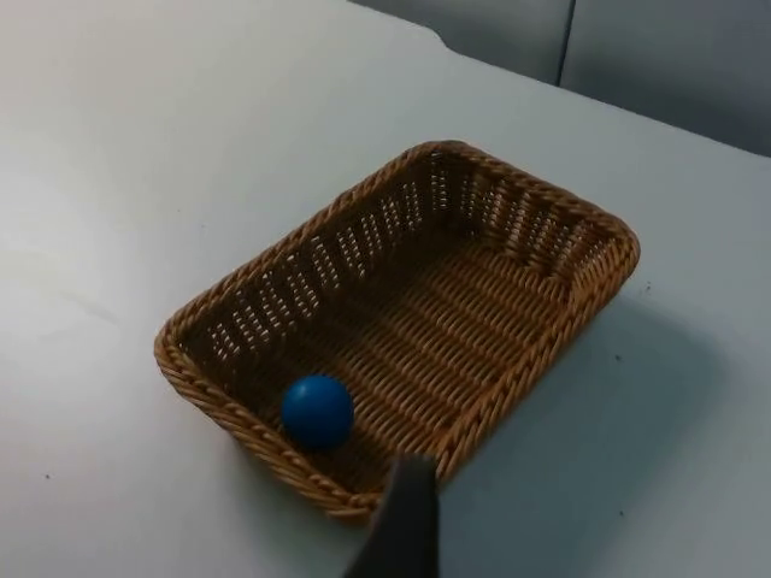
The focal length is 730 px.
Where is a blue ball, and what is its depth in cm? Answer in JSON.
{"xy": [317, 406], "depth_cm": 43.3}
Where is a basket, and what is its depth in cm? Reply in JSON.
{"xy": [437, 288], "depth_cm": 55.4}
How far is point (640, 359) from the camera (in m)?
0.52
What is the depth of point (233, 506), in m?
0.44
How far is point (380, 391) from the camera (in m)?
0.49
